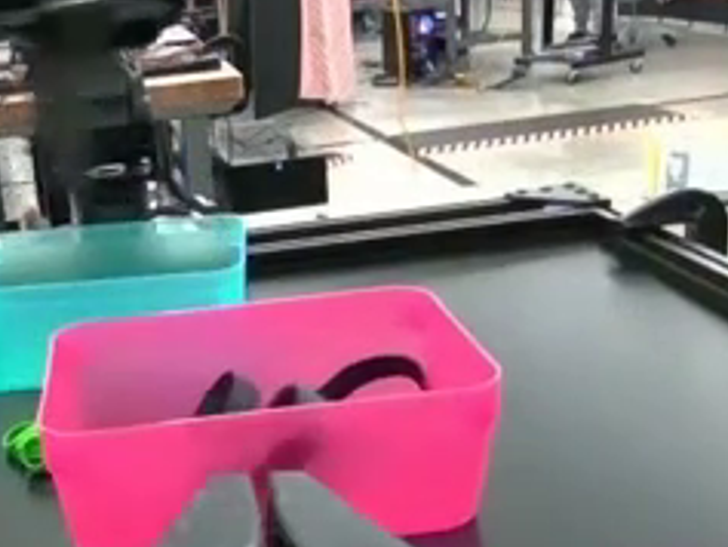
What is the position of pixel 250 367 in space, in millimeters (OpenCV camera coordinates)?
(-61, 50, 529)

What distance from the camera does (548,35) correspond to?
4.461 m

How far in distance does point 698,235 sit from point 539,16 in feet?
12.428

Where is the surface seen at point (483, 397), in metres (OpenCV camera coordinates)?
(0.045, 0.050, 0.411)

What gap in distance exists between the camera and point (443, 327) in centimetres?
50.7

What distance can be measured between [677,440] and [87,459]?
0.952 ft

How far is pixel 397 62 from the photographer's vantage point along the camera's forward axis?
422.6 centimetres

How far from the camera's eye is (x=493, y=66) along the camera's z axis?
4.519m

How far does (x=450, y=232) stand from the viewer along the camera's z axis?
859 millimetres

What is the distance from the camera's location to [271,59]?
1.486 m

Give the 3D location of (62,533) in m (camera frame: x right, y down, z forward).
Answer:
(-0.137, 0.119, 0.436)

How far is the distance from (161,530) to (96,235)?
31.7cm

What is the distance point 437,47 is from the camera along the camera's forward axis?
432.6 centimetres

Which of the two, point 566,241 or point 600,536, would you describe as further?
point 566,241

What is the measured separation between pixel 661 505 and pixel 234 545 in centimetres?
40.7

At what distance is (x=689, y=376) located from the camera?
1.920 feet

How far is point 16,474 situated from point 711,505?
1.071ft

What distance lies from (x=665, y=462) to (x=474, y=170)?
2.602m

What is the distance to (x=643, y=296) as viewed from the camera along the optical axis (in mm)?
712
